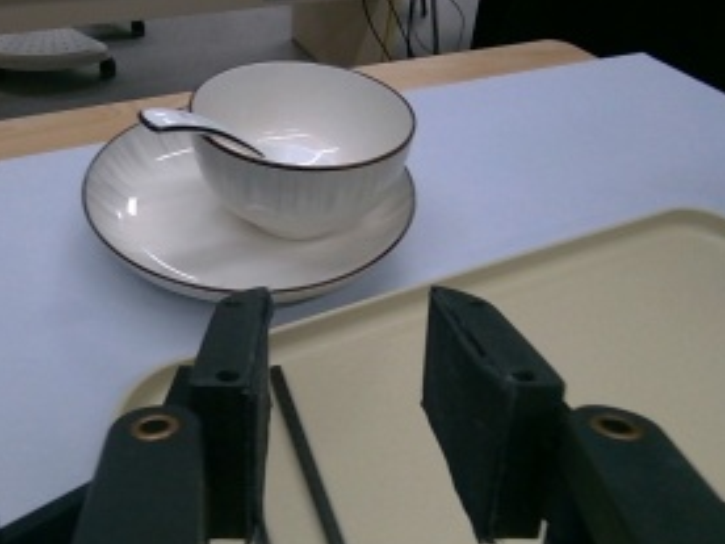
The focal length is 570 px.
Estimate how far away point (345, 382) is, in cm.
25.5
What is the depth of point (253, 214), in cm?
27.8
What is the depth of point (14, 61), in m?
1.59
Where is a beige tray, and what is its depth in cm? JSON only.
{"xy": [684, 324], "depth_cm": 29.3}
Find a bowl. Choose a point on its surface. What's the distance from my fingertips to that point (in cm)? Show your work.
Where the fingertips would meet: pixel (338, 340), depth ≈ 11.4 cm
Bowl: pixel (329, 122), depth ≈ 33.0 cm
Ahead = object depth − fingertip depth = 33.0 − 11.4 = 21.6 cm
Right of the fingertips ≈ 1.4 cm
Down from the fingertips ≈ -11.2 cm
Total distance = √(ahead² + right² + down²) = √(21.6² + 1.4² + (-11.2)²) = 24.4 cm
